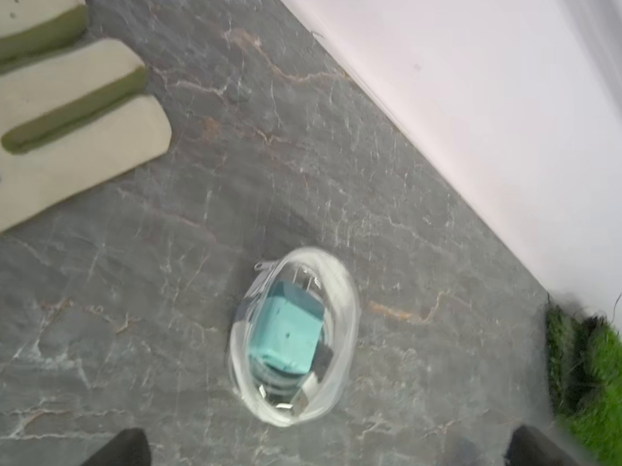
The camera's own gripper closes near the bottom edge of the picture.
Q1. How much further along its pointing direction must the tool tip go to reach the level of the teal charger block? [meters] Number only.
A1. 0.116

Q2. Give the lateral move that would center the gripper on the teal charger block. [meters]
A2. left by 0.019

